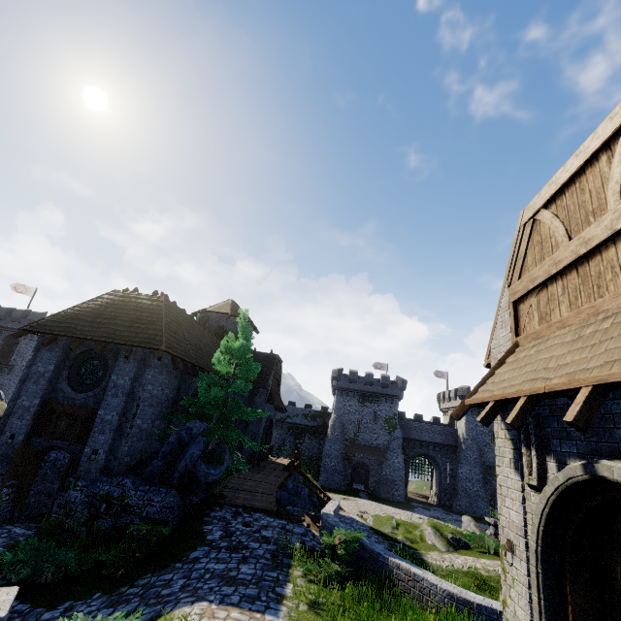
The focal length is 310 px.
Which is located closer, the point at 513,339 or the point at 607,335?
the point at 607,335

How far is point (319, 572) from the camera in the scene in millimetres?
8414

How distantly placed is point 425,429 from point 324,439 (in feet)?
53.2

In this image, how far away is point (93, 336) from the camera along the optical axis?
14.3 meters

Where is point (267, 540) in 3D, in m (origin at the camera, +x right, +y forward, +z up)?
(-1.41, 10.13, -7.52)

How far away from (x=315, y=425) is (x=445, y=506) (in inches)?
880

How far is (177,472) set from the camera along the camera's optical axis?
39.5ft

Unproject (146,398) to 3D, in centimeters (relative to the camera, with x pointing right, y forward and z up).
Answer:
(-737, 1391, -393)

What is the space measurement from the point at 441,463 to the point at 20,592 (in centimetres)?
5143

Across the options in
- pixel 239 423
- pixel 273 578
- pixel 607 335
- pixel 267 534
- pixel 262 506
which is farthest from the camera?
pixel 239 423

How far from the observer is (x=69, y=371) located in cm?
1446

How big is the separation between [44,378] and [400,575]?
15.9 metres

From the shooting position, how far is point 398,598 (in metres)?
7.52

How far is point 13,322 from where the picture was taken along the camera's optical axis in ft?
145

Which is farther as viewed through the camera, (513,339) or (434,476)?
(434,476)

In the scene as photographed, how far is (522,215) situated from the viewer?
7043mm

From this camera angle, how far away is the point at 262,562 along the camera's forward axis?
882 cm

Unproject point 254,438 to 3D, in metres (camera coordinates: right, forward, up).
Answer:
(-4.28, 23.80, -9.78)

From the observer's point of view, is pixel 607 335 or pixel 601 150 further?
pixel 601 150

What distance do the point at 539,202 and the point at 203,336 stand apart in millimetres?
19545

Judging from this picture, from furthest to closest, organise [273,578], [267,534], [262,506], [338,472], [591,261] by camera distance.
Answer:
1. [338,472]
2. [262,506]
3. [267,534]
4. [273,578]
5. [591,261]

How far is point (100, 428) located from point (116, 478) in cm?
217

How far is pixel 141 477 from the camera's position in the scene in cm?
1231
